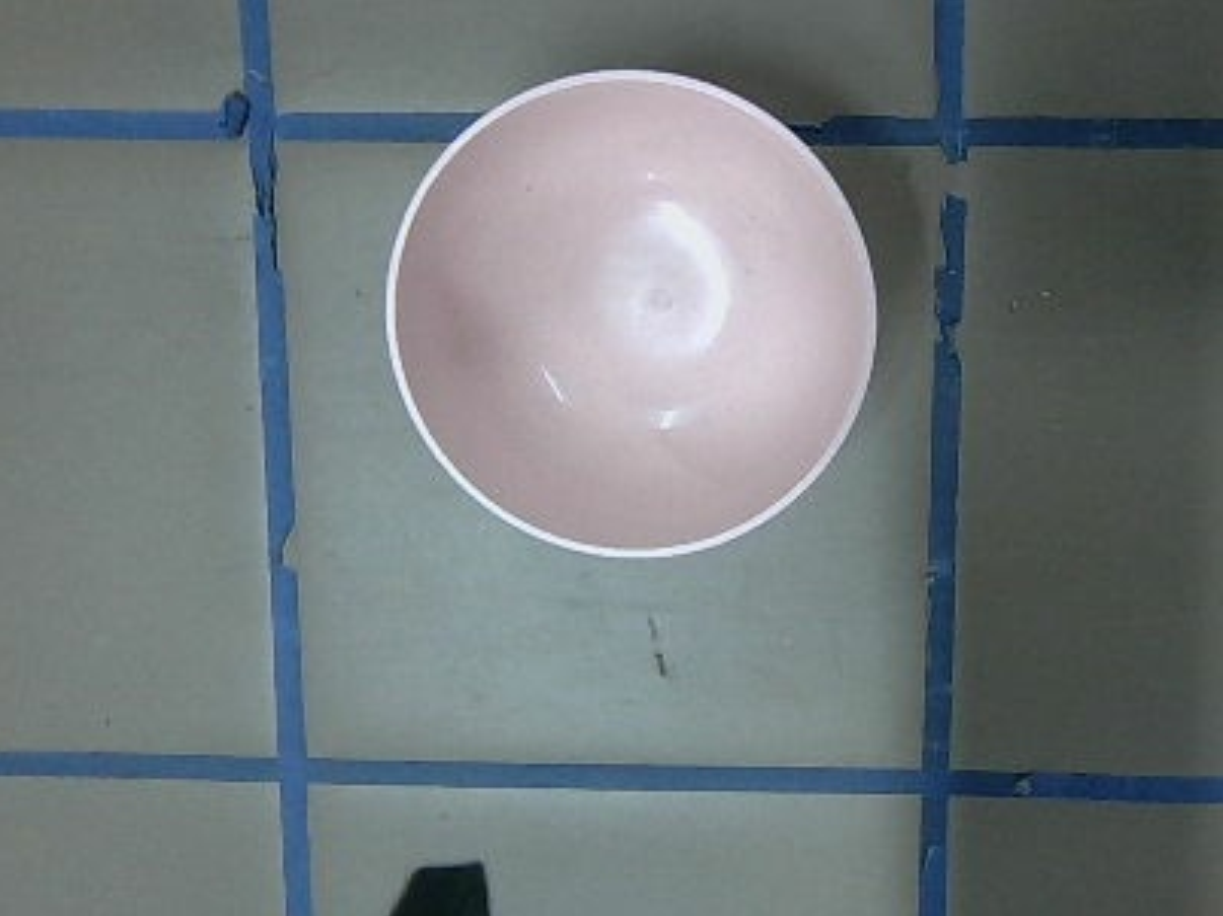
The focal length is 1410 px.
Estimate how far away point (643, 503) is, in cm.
46.3
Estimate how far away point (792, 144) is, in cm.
42.1
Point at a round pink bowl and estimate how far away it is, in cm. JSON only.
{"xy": [634, 287], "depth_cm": 48.8}
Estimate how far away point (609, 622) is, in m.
0.514
